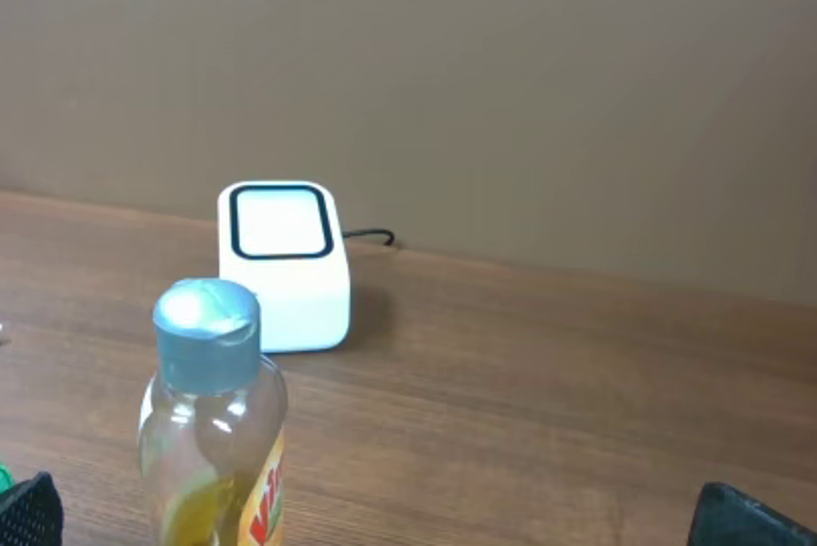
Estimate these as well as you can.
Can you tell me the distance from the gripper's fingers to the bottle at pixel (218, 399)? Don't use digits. one hundred twelve millimetres
